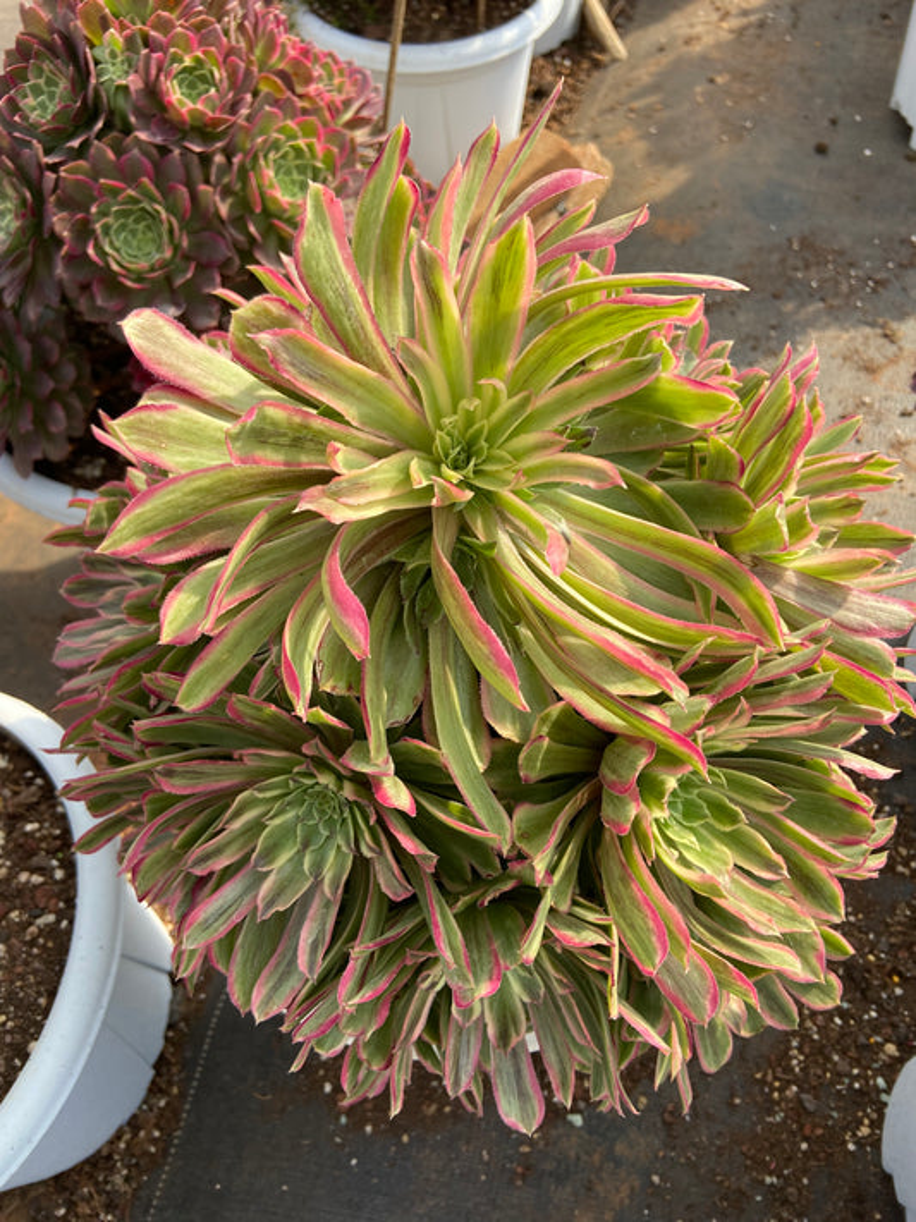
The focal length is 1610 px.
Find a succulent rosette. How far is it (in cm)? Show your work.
Pixel: (141, 232)
Endpoints: (85, 160), (212, 325)
Apparent size = √((212 - 85)² + (325 - 160)²) = 208 px
True size ≈ 10.5 cm
Distance = focal length · true size / apparent size = 1610 · 10.5 / 208 = 81.3 cm
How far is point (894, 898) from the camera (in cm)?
95.2
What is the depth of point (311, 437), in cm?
58.5
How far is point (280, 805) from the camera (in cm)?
62.1
